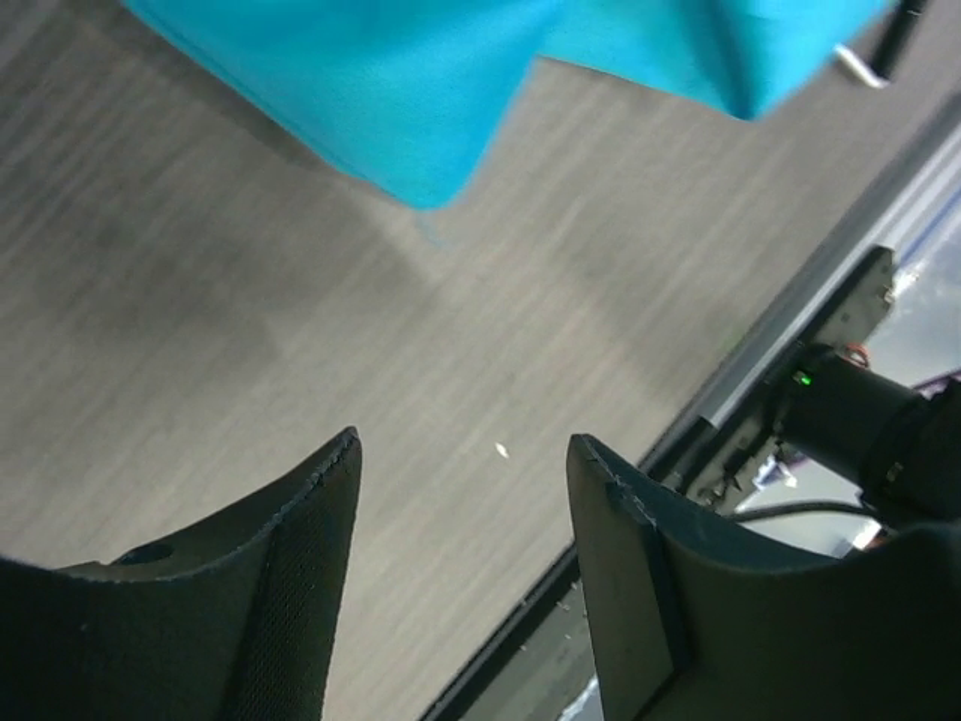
Can you confirm the turquoise cloth located at (395,89) lies to the right of the end effector? -> nope
How far does the turquoise cloth located at (395,89) lie from the point of view of this shot? -> 121 millimetres
